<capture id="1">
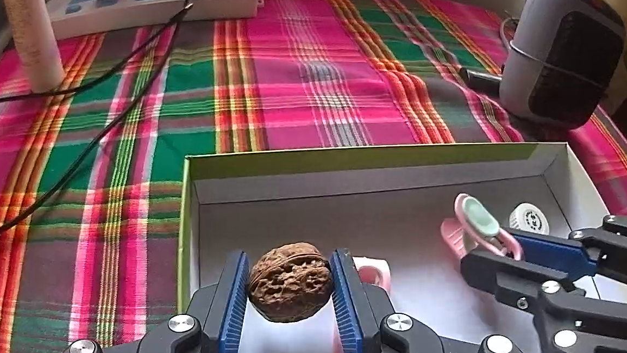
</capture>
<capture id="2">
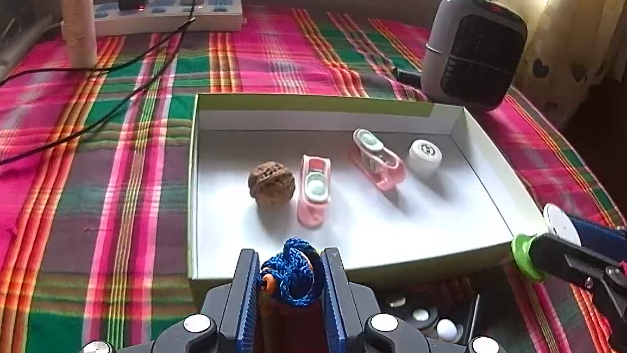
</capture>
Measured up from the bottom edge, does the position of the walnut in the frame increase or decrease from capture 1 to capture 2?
increase
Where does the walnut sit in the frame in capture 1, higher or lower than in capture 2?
lower
